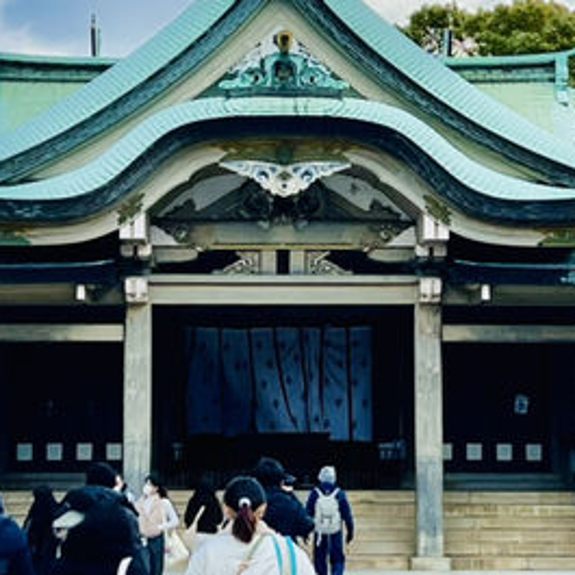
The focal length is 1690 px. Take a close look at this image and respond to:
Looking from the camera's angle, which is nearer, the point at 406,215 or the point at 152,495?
the point at 152,495

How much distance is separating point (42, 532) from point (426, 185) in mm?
9681

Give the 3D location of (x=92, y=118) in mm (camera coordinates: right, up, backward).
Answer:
(-2832, 2455, -24442)

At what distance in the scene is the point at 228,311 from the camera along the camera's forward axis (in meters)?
27.0

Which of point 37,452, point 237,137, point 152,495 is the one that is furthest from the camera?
point 37,452

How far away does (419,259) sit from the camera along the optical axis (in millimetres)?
22054

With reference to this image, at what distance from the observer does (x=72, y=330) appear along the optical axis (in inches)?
898

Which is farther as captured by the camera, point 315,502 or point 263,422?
point 263,422

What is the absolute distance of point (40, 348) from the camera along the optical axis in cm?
2659

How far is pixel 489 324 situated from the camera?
2458cm

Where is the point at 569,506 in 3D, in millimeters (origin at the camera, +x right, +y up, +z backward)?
(3970, -3083, -23790)

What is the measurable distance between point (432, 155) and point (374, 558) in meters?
5.37

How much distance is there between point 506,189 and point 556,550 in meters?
4.92

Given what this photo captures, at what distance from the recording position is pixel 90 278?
22.3 m

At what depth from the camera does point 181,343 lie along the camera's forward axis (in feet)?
90.1

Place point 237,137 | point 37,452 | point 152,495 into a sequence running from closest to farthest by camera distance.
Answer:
1. point 152,495
2. point 237,137
3. point 37,452

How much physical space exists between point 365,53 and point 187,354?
605 cm

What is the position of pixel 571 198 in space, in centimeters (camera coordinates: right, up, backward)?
(363, 114, -2155)

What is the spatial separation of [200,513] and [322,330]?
12.5m

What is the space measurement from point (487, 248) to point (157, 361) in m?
6.46

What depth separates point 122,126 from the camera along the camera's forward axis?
2463cm

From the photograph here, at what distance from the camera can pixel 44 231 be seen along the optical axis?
21.8 m

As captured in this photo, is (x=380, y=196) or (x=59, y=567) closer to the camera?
(x=59, y=567)
